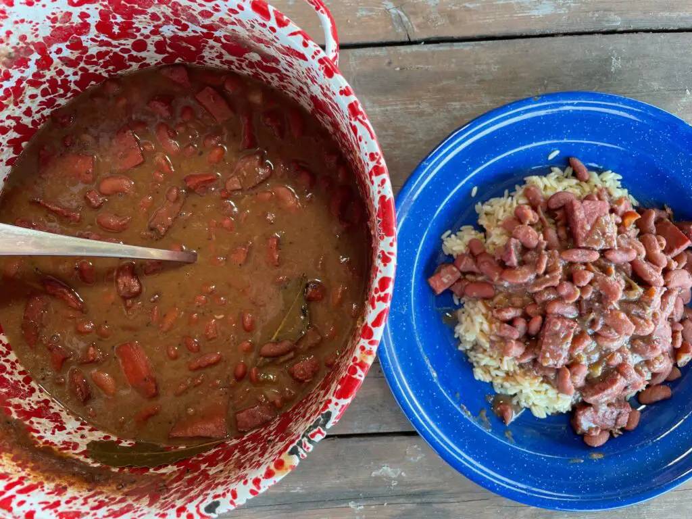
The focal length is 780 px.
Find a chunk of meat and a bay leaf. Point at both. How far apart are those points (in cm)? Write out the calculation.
Chunk of meat: pixel (600, 417), depth ≈ 54.1 cm
Bay leaf: pixel (142, 453), depth ≈ 45.8 cm
Difference in the image plane ≈ 29.8 cm
Depth difference = 54.1 − 45.8 = 8.3 cm
Total distance = √(difference in the image plane² + depth difference²) = √(29.8² + 8.3²) = 30.9 cm
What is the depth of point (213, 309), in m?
0.450
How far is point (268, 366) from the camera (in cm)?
45.4
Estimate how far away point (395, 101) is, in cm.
55.8
